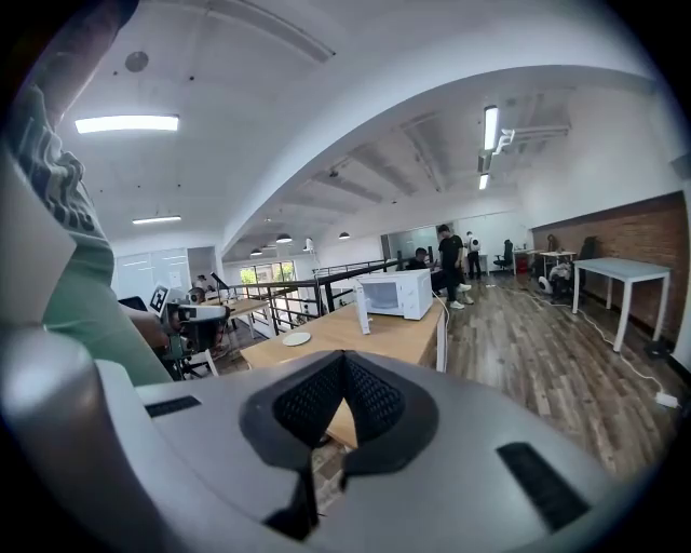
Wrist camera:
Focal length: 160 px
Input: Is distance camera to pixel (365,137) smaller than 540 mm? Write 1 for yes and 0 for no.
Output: 0
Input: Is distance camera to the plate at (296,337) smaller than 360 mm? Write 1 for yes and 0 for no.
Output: 0
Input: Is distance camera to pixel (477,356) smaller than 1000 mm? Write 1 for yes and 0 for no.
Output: 0
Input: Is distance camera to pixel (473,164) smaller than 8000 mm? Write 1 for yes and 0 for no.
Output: 1
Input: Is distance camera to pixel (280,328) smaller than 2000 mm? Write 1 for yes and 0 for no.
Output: 0
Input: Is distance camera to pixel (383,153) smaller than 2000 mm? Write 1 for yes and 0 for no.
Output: 0
